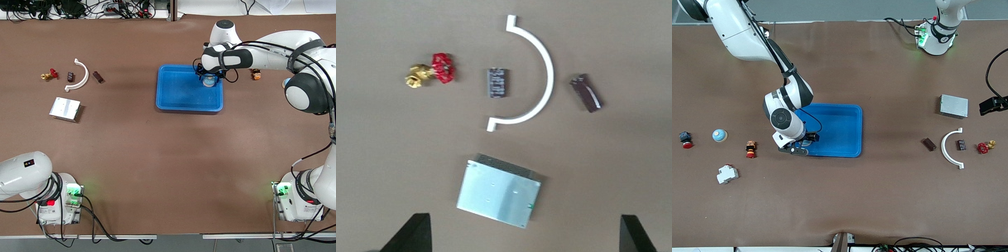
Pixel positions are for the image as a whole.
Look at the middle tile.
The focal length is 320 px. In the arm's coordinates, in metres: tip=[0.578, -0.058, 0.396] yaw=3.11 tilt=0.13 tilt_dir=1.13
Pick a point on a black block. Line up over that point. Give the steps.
Black block: pixel (498, 82)
Where the gripper would land: (551, 99)
Error right in the image ≈ -0.086 m
Error up in the image ≈ 0.033 m
Image right, in the arm's axes = (cos(yaw), sin(yaw)) = (cos(3.11), sin(3.11)) = (-1.000, 0.032)
Image up, in the arm's axes = (-sin(yaw), cos(yaw)) = (-0.032, -1.000)
Move = error right * image right + error up * image up = -0.086 * (-1.000, 0.032) + 0.033 * (-0.032, -1.000) = (0.085, -0.036) m
Goal = tip + move = (0.578, -0.058) + (0.085, -0.036) = (0.663, -0.094) m
Distance to move = sqrt(0.085^2 + (-0.036)^2) = 0.092 m
Lined up already (within 0.02 m)? 0.092 >= 0.02, so no
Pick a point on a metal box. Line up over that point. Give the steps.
Metal box: pixel (500, 192)
Where the gripper would land: (551, 99)
Error right in the image ≈ -0.090 m
Error up in the image ≈ -0.161 m
Image right, in the arm's axes = (cos(yaw), sin(yaw)) = (cos(3.11), sin(3.11)) = (-1.000, 0.032)
Image up, in the arm's axes = (-sin(yaw), cos(yaw)) = (-0.032, -1.000)
Move = error right * image right + error up * image up = -0.090 * (-1.000, 0.032) + (-0.161) * (-0.032, -1.000) = (0.095, 0.158) m
Goal = tip + move = (0.578, -0.058) + (0.095, 0.158) = (0.673, 0.100) m
Distance to move = sqrt(0.095^2 + 0.158^2) = 0.184 m
Lined up already (within 0.02 m)? 0.184 >= 0.02, so no
